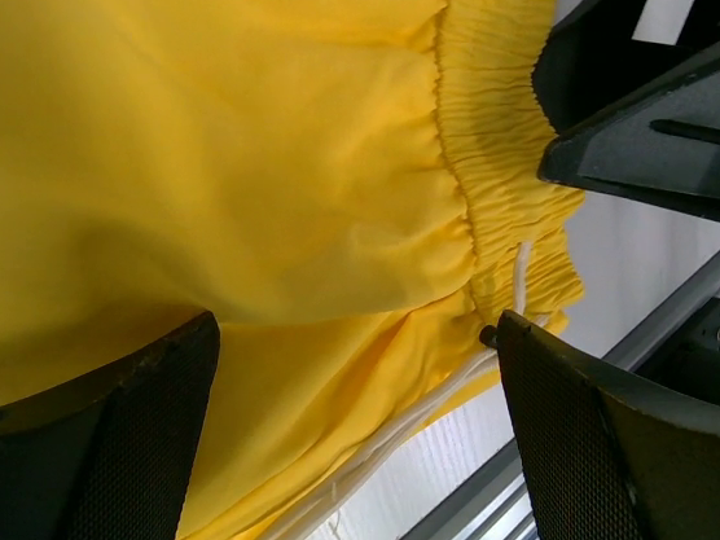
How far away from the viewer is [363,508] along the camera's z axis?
0.25 metres

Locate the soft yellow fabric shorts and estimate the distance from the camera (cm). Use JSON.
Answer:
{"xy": [202, 144], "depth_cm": 13.9}

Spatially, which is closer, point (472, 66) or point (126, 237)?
point (126, 237)

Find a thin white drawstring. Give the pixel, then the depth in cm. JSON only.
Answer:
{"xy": [519, 280], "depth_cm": 23.9}

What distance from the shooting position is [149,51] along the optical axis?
0.12 metres

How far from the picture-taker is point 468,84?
0.20 meters

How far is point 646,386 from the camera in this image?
9.4 cm

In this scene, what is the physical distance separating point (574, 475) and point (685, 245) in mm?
414

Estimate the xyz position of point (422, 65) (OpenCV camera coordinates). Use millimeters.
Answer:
(23, -77, 191)

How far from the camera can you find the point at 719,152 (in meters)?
0.17

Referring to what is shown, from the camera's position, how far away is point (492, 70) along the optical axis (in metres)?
0.21

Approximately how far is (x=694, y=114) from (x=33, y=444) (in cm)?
19.6

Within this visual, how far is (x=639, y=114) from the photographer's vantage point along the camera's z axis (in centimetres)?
16.8

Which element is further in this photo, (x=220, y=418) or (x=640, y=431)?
(x=220, y=418)

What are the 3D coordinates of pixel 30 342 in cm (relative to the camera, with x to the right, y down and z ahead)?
(-8.0, 1.8, 12.3)

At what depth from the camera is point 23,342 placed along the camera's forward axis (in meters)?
0.12

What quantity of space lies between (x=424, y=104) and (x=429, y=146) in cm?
1.7

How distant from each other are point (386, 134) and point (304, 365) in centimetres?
8.8

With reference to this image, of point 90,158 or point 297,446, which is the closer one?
point 90,158
